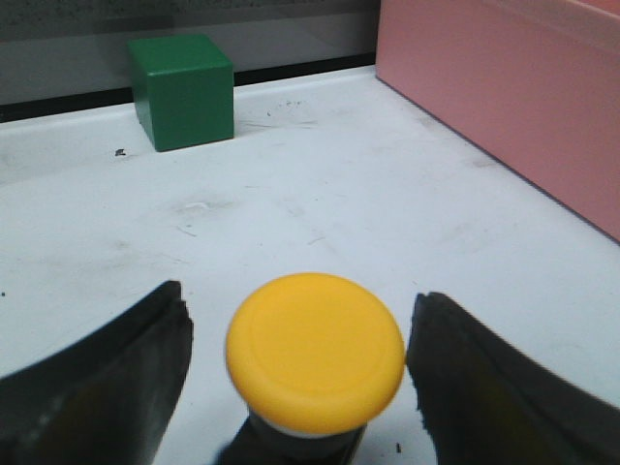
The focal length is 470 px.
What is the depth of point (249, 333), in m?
0.098
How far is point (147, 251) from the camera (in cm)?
21.9
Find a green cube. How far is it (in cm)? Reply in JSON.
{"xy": [181, 75], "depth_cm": 26.0}
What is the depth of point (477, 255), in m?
0.236
